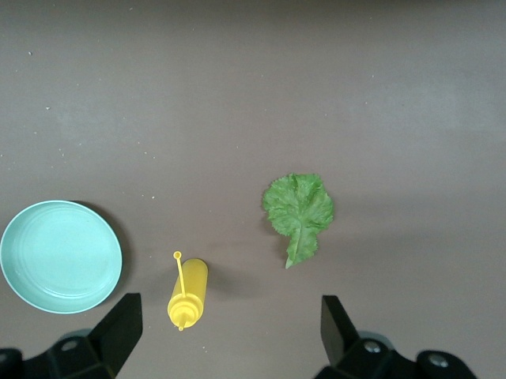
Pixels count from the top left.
Left or right: where is the green lettuce leaf at (297, 203) relative to the jaws? Use a full sentence.
To grasp the green lettuce leaf at (297, 203), the jaws have to slide right.
Does the yellow squeeze bottle at (185, 308) lie on the left-hand or right-hand side of the gripper? Use a full sentence.
To reach the yellow squeeze bottle at (185, 308), the hand has to go left.
if the hand moves 20 inches straight ahead, does it still fall short of the yellow squeeze bottle at (185, 308)
Answer yes or no.
no
